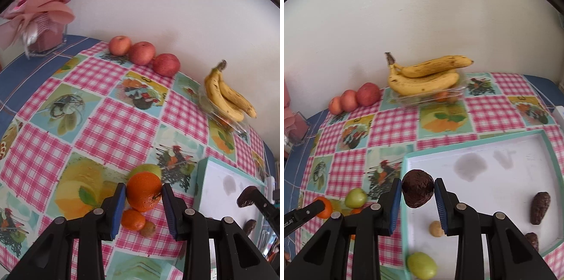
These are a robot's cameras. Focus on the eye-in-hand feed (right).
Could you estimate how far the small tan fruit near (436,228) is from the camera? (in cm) 15.8 centimetres
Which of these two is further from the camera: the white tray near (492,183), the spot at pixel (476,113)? the spot at pixel (476,113)
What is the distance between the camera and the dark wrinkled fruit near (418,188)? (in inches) 4.4 inches
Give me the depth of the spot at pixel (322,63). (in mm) 320 millimetres
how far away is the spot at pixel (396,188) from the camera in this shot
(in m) 0.095 metres
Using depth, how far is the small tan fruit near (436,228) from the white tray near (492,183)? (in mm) 118 millimetres
